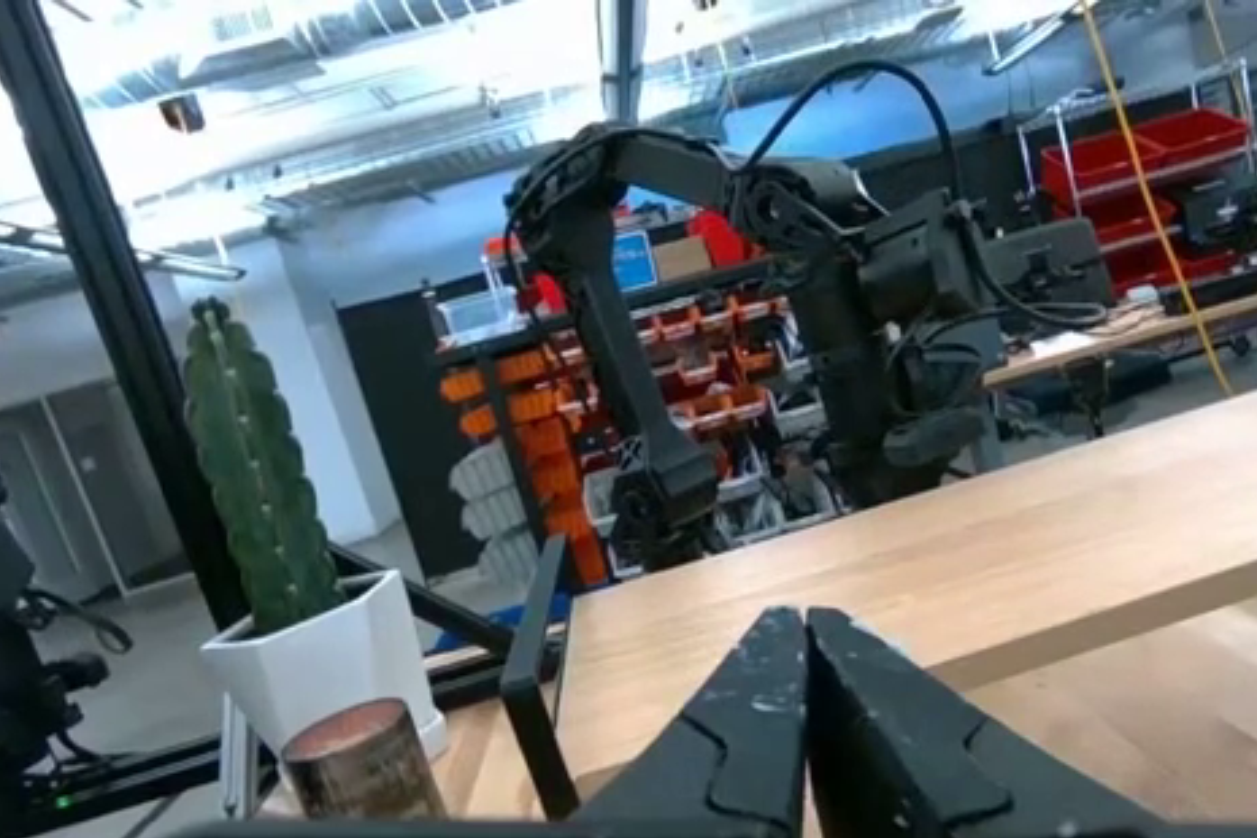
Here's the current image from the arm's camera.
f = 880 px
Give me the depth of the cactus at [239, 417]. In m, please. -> Somewhere near 0.612m.
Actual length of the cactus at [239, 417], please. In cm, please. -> I make the cactus at [239, 417] about 23.7cm.
